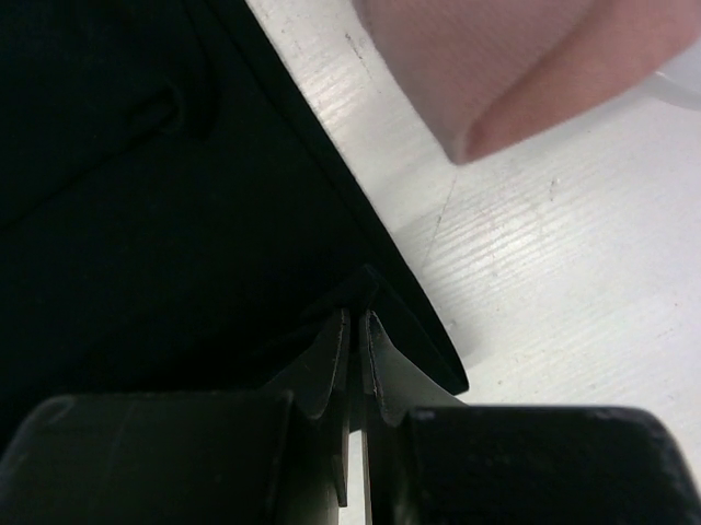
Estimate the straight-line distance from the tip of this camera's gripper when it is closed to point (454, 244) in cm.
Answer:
6.4

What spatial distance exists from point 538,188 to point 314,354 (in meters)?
0.126

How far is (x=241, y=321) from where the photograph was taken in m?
0.201

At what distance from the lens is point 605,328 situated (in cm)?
19.7

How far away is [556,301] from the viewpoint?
0.634 feet

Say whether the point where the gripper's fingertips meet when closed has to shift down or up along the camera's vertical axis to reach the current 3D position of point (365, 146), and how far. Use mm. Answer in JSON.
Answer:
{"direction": "up", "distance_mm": 68}

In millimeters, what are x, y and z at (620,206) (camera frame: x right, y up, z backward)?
(110, 27, -180)

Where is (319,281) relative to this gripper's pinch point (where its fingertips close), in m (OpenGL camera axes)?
(-0.017, 0.012, -0.045)

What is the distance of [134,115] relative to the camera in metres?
0.171

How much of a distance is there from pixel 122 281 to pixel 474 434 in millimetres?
202

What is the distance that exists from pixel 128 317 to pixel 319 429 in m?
0.174

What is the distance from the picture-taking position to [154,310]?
0.656 feet

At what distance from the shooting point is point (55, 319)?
7.98 inches

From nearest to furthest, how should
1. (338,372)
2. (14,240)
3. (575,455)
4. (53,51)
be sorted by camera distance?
(575,455) → (338,372) → (53,51) → (14,240)

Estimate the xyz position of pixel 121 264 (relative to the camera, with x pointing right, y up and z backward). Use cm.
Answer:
(-10.8, 0.2, -19.3)

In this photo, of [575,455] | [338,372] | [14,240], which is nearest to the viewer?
[575,455]

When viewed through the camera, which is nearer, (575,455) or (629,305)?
(575,455)

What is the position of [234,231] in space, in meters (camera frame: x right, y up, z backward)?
(-0.054, 0.017, -0.188)

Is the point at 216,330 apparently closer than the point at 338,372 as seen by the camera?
No

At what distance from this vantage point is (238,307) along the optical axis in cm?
19.9

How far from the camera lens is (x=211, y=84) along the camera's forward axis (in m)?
0.169

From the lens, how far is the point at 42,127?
0.175 meters

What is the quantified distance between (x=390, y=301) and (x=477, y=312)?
0.040m

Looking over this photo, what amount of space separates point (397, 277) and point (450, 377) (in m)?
0.056

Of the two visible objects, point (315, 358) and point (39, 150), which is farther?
point (39, 150)

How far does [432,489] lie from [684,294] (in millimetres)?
211

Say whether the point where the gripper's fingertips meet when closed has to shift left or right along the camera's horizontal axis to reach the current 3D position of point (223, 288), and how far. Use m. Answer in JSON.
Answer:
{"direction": "left", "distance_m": 0.060}
